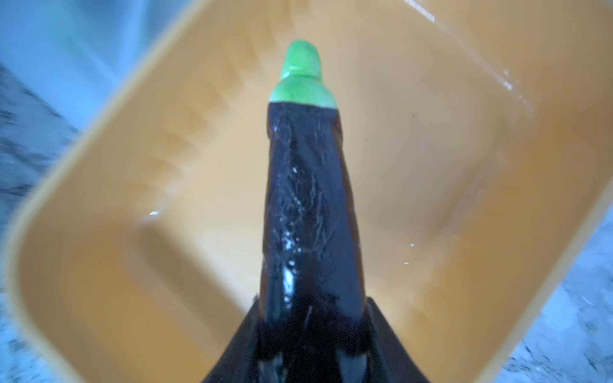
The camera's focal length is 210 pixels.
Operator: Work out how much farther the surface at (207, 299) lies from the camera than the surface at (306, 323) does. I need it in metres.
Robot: 0.120
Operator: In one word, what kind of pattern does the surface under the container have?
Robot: Marbled
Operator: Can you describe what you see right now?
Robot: My gripper is holding a shiny, dark toy eggplant with a green top over an empty yellow-orange tray on a grey and white marbled surface.
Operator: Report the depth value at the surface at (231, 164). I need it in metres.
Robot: 0.185
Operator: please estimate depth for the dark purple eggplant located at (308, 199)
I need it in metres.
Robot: 0.069
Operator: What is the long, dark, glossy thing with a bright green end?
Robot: A toy eggplant
